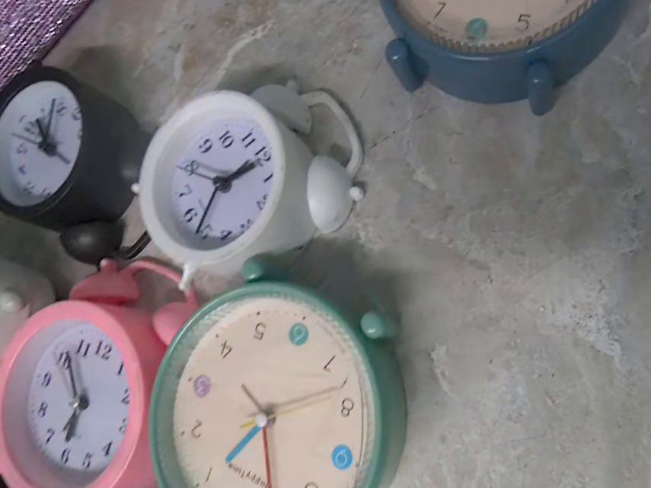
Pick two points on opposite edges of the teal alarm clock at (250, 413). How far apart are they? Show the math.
True size ≈ 13.2 cm
Endpoints: (159, 371), (391, 479)
Size in pixels = √((391 - 159)² + (479 - 371)²) = 256 px
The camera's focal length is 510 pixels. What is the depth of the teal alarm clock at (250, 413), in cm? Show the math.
Depth = focal length × true size / size in pixels = 510 × 13.2 / 256 = 26.3 cm
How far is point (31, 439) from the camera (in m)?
0.294
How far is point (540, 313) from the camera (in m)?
0.253
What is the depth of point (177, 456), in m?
0.267
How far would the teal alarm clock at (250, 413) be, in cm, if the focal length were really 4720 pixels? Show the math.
Depth = focal length × true size / size in pixels = 4720 × 13.2 / 256 = 243.4 cm
